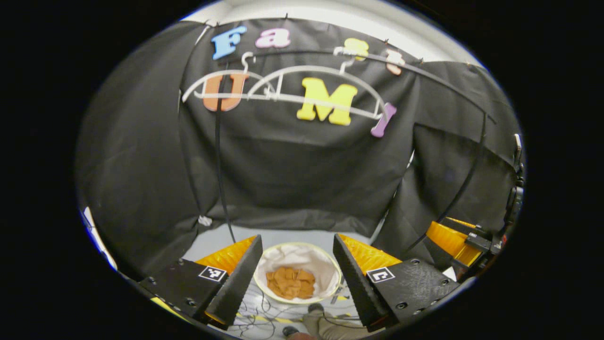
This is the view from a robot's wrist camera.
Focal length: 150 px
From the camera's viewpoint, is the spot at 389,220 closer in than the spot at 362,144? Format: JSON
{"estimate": false}
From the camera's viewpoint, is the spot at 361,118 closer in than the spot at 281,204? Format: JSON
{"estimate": true}
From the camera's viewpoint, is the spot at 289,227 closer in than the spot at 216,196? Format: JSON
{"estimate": false}
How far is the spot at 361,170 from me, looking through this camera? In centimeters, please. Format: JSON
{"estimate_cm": 99.0}
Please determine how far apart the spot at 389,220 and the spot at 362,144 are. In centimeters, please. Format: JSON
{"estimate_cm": 81.4}
